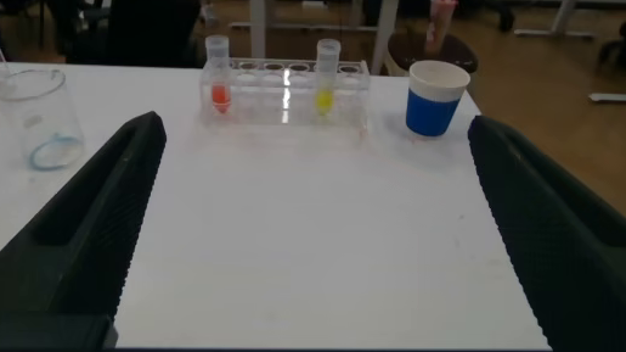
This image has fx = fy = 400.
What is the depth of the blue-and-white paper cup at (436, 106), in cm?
54.8
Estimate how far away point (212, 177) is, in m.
0.49
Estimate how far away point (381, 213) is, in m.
0.45
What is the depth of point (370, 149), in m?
0.54
